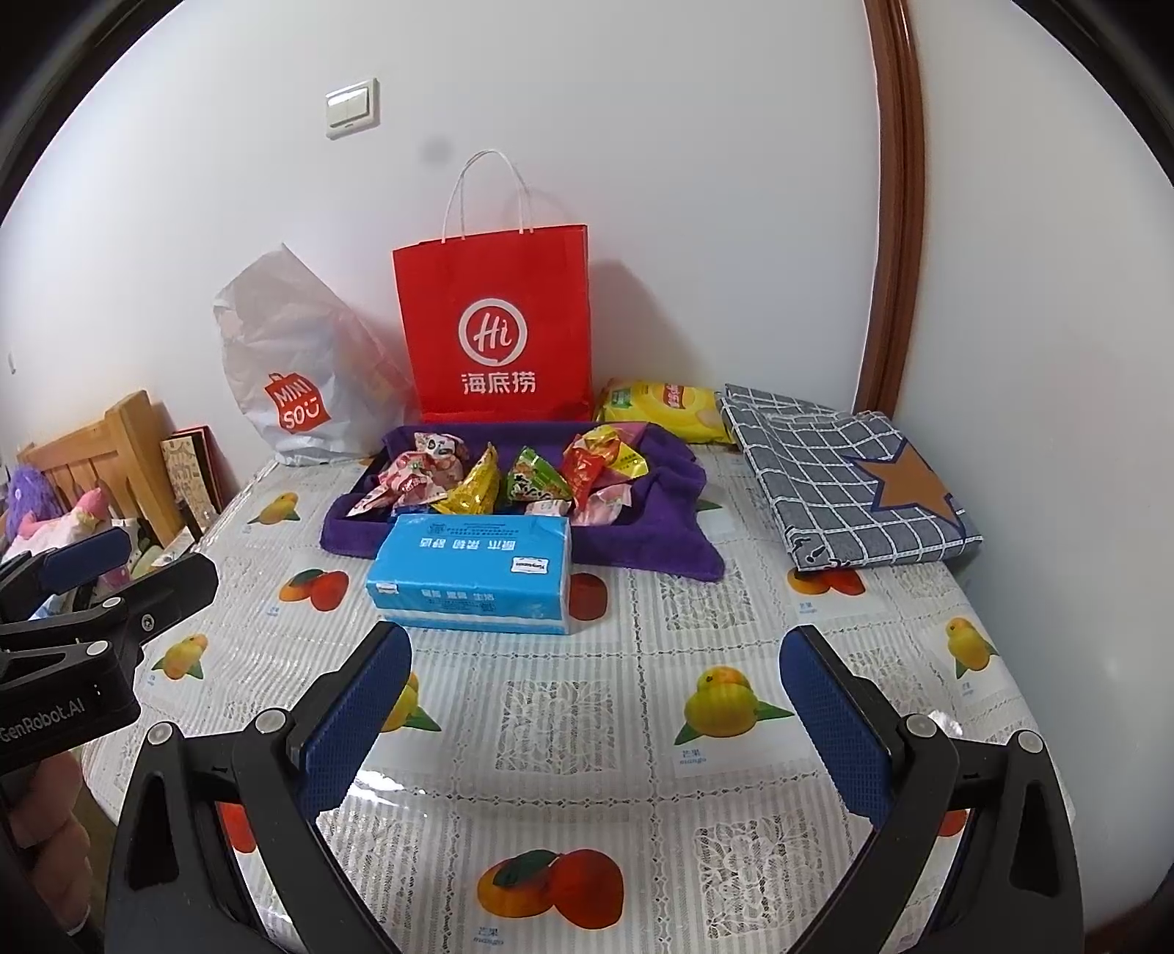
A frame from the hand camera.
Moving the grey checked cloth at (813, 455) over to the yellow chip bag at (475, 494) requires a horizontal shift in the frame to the left.
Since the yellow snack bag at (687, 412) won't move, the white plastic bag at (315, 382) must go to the right in the image to meet it.
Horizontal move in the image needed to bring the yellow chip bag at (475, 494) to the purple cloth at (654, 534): right.
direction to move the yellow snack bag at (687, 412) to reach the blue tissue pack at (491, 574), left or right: left
